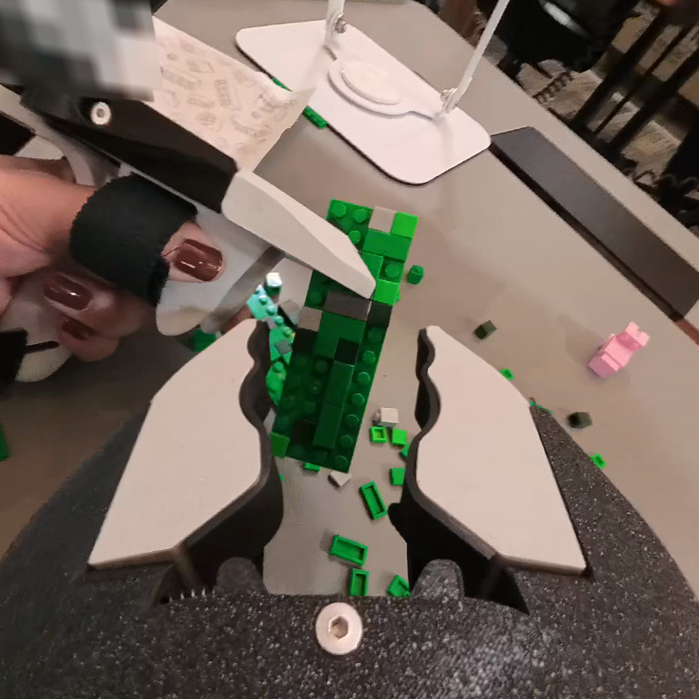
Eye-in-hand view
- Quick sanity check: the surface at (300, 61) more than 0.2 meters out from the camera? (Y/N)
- Y.
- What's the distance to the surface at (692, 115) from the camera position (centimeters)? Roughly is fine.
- 297 centimeters.
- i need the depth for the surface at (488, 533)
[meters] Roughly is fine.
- 0.06 meters.
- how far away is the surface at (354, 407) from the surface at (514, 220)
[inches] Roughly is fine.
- 11 inches.
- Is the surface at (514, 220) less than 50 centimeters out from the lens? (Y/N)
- Y.
